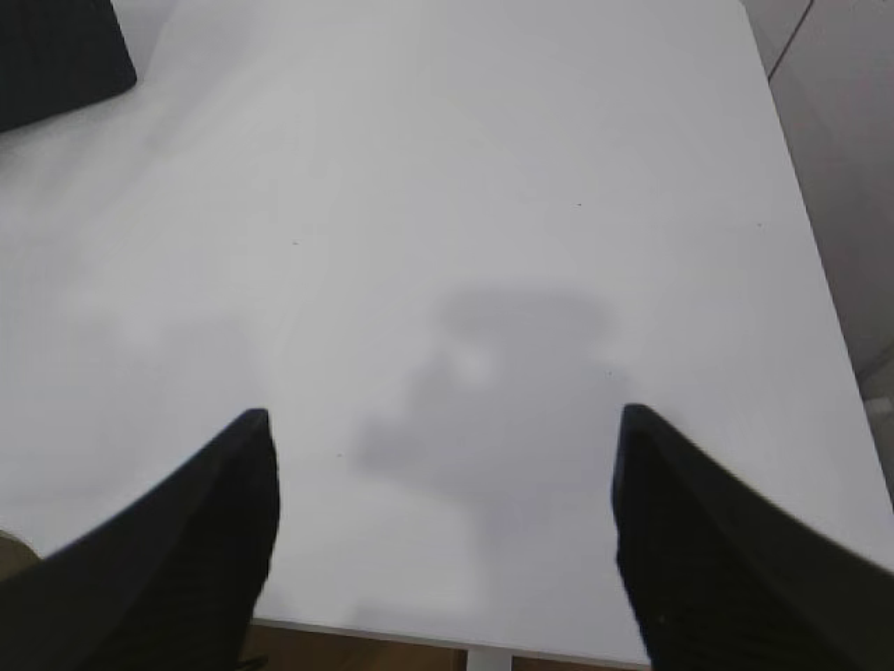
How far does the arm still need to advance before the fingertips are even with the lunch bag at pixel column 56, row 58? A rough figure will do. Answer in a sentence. The approach-axis offset between the TCP and the lunch bag at pixel column 56, row 58 is 38 centimetres.
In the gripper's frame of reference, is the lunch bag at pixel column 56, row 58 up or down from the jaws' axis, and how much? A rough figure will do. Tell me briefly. Shift 4 centimetres up.
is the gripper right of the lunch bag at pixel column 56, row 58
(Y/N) Y
